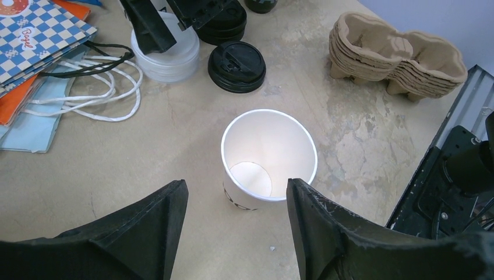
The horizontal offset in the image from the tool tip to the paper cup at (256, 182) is 0.6 inches to the right.
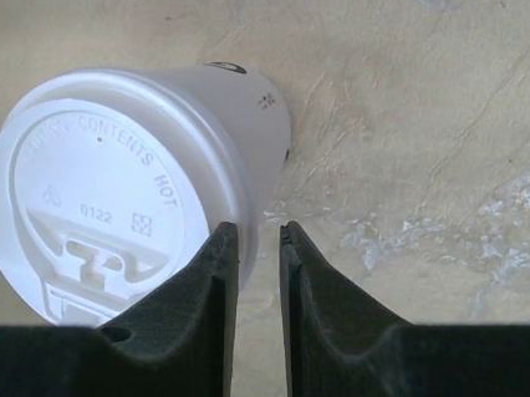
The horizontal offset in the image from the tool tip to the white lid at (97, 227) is 1.9 inches to the left.
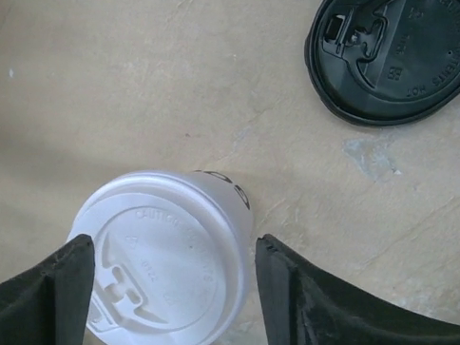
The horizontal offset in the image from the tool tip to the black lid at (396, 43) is 4.7 inches to the right.
